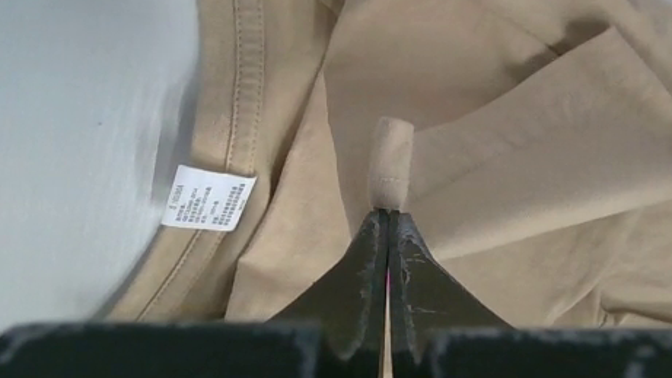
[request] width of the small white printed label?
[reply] 3.1 centimeters
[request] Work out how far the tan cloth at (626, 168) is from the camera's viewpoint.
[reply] 26.9 centimeters
